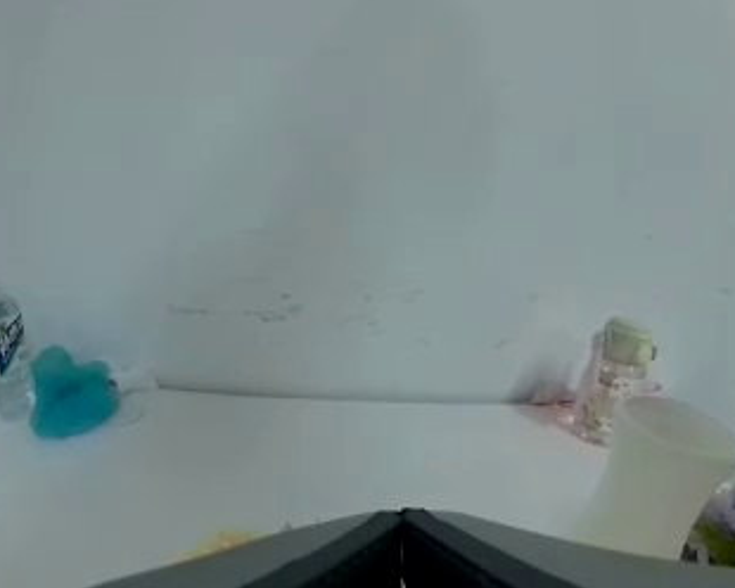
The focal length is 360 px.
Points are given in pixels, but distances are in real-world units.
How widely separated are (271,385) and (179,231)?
26.1 cm

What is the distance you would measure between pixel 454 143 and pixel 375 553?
0.49m

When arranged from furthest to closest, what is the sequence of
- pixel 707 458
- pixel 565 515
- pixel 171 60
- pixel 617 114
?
pixel 617 114 > pixel 171 60 > pixel 565 515 > pixel 707 458

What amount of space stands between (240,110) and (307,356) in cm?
35.6

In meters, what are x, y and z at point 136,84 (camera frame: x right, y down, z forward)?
(-0.321, -0.295, 0.423)

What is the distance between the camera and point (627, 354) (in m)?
0.40

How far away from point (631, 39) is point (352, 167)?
52.4 cm

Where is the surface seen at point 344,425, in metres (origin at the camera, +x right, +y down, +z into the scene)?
(-0.032, 0.176, 0.459)

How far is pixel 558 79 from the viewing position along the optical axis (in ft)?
1.50

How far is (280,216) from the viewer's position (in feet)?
1.57

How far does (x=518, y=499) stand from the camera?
330 millimetres

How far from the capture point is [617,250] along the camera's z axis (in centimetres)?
52.1

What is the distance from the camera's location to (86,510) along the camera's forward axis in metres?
0.26

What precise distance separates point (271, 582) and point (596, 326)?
2.098ft

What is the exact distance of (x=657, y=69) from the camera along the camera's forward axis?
0.46m

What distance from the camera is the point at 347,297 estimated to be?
1.667 ft

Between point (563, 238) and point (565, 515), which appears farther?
point (563, 238)

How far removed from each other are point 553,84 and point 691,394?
0.71 meters

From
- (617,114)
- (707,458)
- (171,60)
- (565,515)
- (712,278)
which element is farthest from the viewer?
(712,278)

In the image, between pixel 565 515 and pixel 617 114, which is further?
pixel 617 114

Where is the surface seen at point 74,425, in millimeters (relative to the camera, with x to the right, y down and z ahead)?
(-368, 155, 362)

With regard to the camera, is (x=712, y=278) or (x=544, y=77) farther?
(x=712, y=278)

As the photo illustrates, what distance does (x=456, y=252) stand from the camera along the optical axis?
506mm
